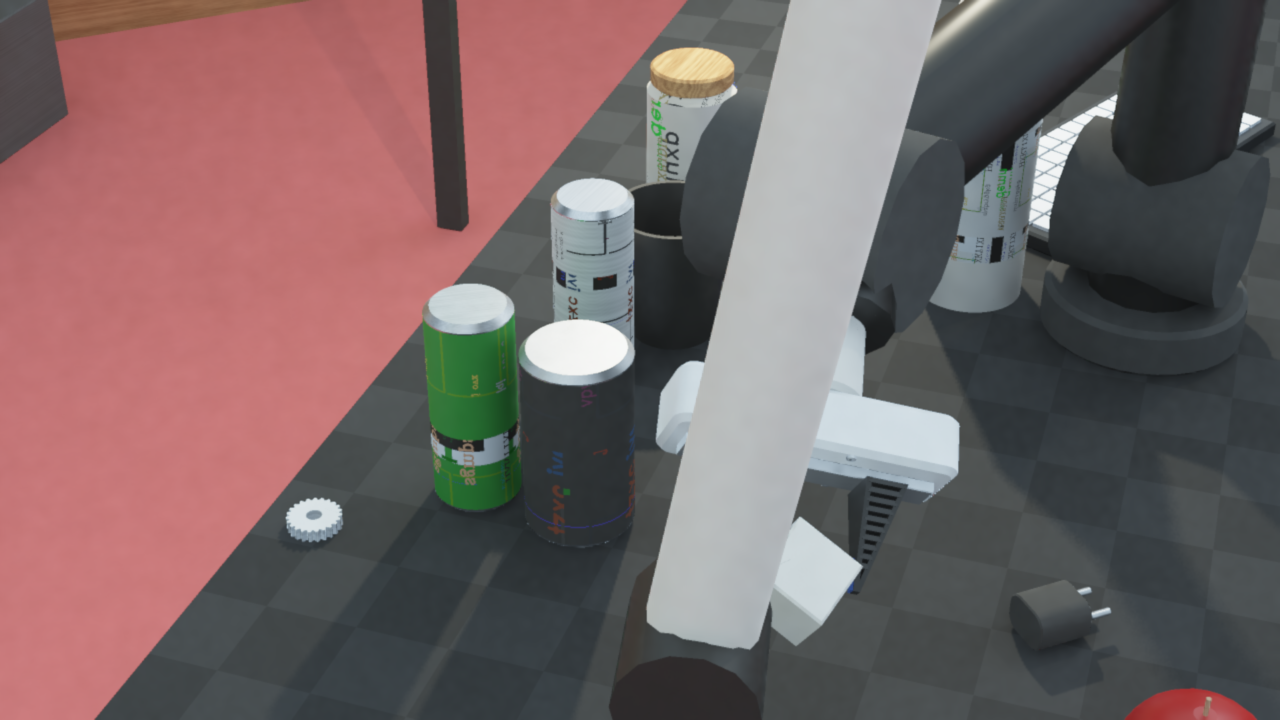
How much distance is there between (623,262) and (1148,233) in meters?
0.343

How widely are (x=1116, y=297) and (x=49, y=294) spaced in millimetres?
2329

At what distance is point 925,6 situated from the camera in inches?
21.98

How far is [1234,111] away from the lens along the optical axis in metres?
1.192

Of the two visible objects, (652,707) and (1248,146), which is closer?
(652,707)

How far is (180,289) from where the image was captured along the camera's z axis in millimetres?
3189

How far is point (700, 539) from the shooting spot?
672 mm

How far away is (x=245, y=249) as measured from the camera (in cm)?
330.5

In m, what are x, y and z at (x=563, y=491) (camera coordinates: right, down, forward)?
(-0.044, 0.076, 1.074)

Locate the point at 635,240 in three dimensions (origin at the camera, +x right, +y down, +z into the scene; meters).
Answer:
(-0.003, -0.079, 1.232)

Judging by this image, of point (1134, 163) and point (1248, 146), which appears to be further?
point (1248, 146)

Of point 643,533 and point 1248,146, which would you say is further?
point 1248,146

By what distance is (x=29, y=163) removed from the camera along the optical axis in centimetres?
358.4

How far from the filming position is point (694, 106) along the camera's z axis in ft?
4.538

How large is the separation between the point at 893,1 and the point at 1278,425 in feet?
2.466

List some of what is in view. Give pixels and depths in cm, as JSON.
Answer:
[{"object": "can", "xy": [578, 432], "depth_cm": 105.0}]

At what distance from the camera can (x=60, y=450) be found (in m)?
2.795

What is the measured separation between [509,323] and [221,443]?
1833 mm
